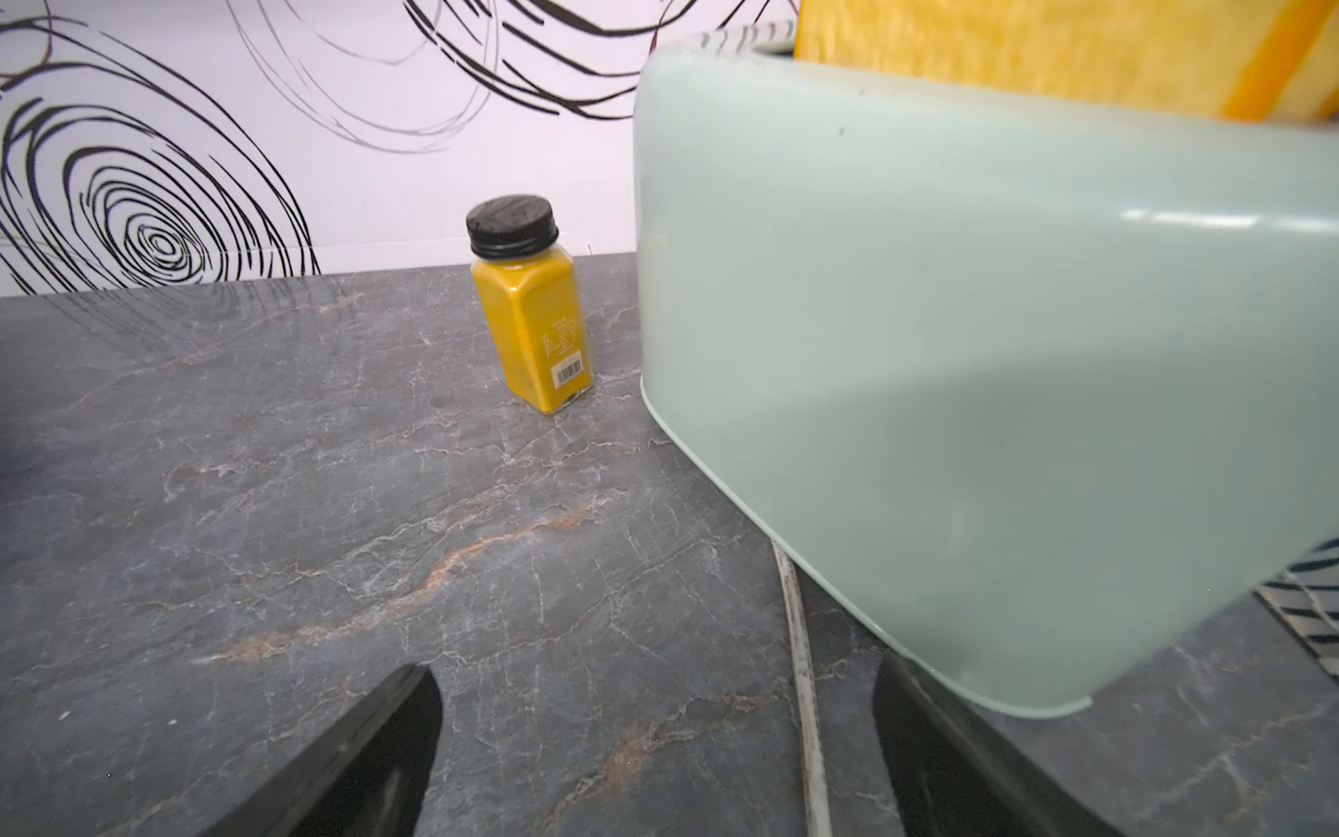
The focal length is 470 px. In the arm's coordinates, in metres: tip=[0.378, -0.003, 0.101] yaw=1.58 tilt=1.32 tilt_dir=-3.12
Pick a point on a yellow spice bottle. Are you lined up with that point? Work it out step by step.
Yellow spice bottle: pixel (530, 319)
Going straight down, the gripper lands at: (673, 802)
Gap right in the picture ≈ -0.067 m
Gap up in the picture ≈ 0.174 m
Picture right, in the arm's axes = (cos(yaw), sin(yaw)) = (cos(1.58), sin(1.58)) = (-0.009, 1.000)
Picture up, in the arm's axes = (-sin(yaw), cos(yaw)) = (-1.000, -0.009)
Move = gap right · picture right + gap up · picture up = -0.067 · (-0.009, 1.000) + 0.174 · (-1.000, -0.009) = (-0.173, -0.069) m
New position = tip + move = (0.378, -0.003) + (-0.173, -0.069) = (0.205, -0.072) m
Length of the move = √((-0.173)² + (-0.069)²) = 0.186 m
Lined up (within 0.02 m)? 0.186 ≥ 0.02, so no
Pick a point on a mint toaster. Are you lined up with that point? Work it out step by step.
Mint toaster: pixel (978, 363)
Going straight down, the gripper lands at: (673, 802)
Gap right in the picture ≈ 0.073 m
Gap up in the picture ≈ 0.047 m
Picture right, in the arm's axes = (cos(yaw), sin(yaw)) = (cos(1.58), sin(1.58)) = (-0.009, 1.000)
Picture up, in the arm's axes = (-sin(yaw), cos(yaw)) = (-1.000, -0.009)
Move = gap right · picture right + gap up · picture up = 0.073 · (-0.009, 1.000) + 0.047 · (-1.000, -0.009) = (-0.048, 0.073) m
New position = tip + move = (0.378, -0.003) + (-0.048, 0.073) = (0.330, 0.070) m
Length of the move = √((-0.048)² + 0.073²) = 0.087 m
Lined up (within 0.02 m)? 0.087 ≥ 0.02, so no
